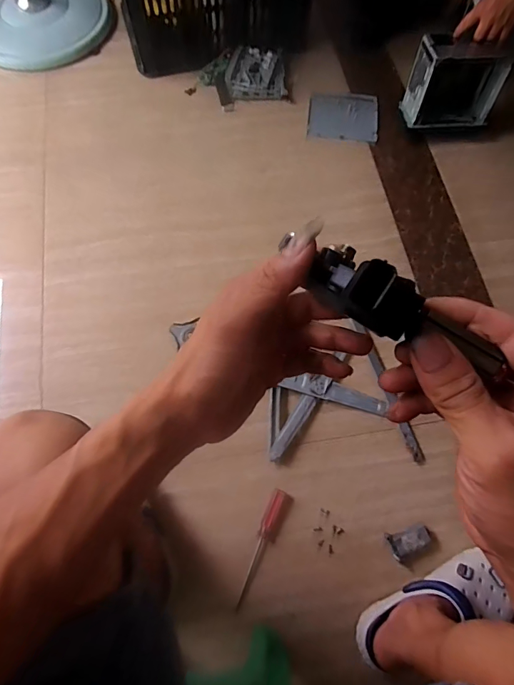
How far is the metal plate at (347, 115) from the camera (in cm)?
107.3
